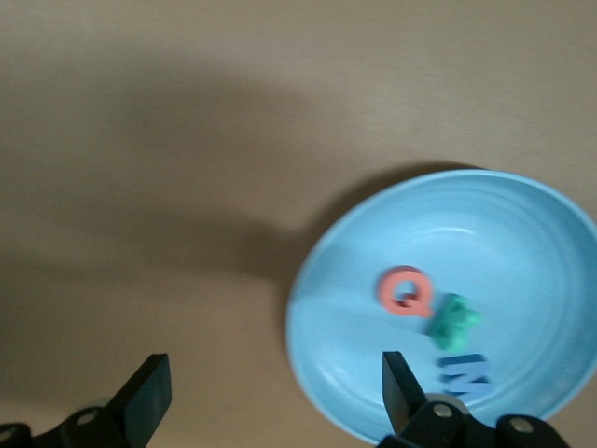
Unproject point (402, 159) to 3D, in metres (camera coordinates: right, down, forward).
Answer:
(0.060, -0.039, 0.212)

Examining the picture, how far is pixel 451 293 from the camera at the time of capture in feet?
0.765

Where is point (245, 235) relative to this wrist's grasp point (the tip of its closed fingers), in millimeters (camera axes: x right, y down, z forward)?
(-23, -53, 62)

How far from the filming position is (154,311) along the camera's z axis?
24.1 centimetres

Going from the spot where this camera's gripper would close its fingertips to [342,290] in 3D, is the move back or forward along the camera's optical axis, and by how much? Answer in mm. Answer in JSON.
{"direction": "forward", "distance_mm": 67}

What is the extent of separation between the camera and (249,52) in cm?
19.5

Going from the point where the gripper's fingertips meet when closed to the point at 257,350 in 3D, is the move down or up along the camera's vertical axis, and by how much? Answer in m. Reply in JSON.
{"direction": "down", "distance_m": 0.027}

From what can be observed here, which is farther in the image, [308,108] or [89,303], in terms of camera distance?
[89,303]

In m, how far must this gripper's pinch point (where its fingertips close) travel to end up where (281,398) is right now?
0.119

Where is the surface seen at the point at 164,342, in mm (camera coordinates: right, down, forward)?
(-94, 81, 248)

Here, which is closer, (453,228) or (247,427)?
(453,228)

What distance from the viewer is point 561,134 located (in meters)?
0.208

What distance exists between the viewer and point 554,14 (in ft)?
0.623

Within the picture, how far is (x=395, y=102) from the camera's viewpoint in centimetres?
20.2

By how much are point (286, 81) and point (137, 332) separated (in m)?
0.191

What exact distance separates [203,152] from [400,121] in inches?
4.53

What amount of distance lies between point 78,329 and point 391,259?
21.6 cm

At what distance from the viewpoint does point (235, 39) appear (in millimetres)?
193

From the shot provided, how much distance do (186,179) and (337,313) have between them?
4.98 inches

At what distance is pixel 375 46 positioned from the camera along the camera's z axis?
0.194 metres

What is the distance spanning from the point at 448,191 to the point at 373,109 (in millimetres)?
63

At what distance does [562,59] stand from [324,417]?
27.6 centimetres

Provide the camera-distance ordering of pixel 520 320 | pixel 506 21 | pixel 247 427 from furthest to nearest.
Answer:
1. pixel 247 427
2. pixel 520 320
3. pixel 506 21

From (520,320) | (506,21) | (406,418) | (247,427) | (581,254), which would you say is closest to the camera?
(406,418)

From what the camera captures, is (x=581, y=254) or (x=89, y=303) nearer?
(x=581, y=254)

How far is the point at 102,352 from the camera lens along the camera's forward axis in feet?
0.823

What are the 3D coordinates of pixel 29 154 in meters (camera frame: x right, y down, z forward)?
(-0.160, -0.042, 0.211)
